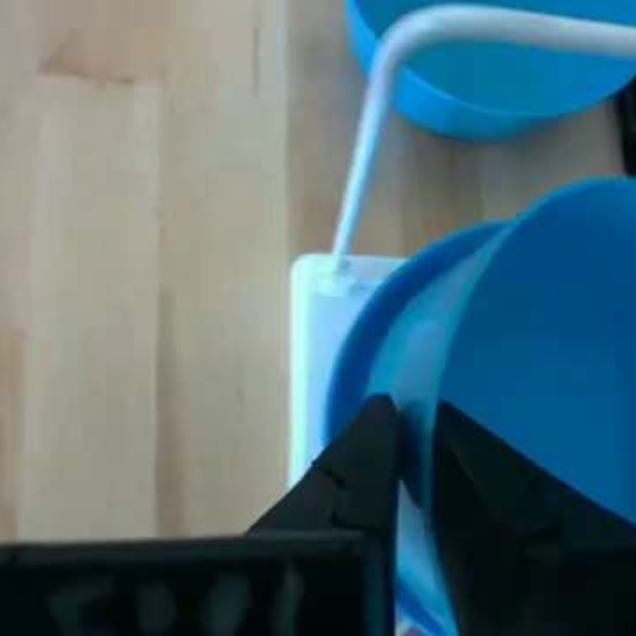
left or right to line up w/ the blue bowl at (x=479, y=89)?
The blue bowl at (x=479, y=89)? right.

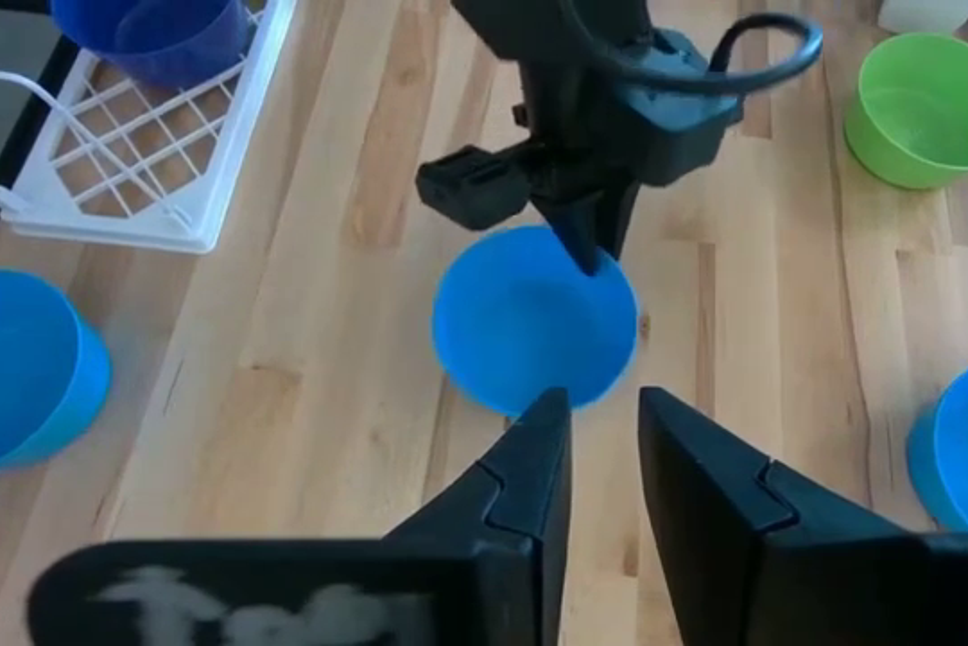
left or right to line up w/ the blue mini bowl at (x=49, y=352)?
The blue mini bowl at (x=49, y=352)? left.

